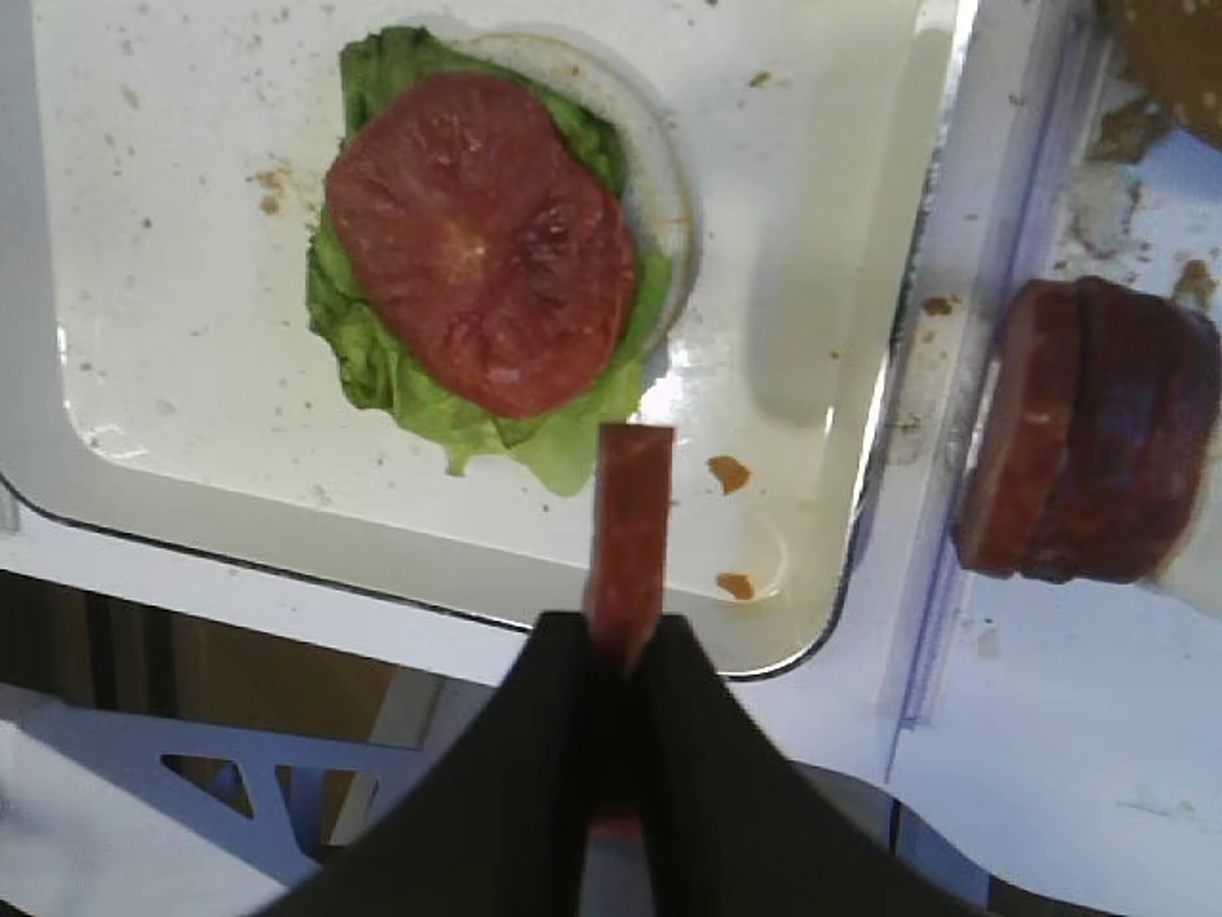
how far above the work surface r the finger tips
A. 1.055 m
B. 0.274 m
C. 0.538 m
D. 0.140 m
D

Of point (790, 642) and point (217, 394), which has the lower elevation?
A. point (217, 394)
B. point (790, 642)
A

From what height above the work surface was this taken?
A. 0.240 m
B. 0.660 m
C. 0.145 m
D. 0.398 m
A

